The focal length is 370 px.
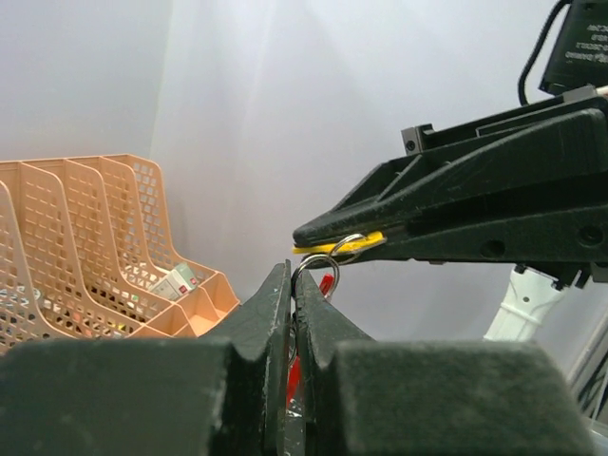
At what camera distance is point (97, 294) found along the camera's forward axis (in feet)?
2.277

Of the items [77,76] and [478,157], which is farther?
[77,76]

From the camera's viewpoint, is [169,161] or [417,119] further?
[169,161]

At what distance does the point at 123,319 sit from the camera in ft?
1.931

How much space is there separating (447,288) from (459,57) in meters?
0.439

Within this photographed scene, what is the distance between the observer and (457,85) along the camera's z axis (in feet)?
2.187

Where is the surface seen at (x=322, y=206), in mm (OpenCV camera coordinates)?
(54, -51, 799)

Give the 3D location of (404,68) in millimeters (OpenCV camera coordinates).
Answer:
(199, -300, 687)

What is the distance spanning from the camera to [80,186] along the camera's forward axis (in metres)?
0.641

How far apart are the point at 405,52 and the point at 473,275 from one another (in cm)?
44.7

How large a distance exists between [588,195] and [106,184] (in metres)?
0.759

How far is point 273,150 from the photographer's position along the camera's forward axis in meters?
0.805

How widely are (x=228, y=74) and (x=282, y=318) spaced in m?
0.801

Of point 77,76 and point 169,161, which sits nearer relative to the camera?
point 77,76

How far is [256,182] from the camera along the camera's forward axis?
83.3 centimetres

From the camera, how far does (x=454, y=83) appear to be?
0.667m

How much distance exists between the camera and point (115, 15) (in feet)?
2.291
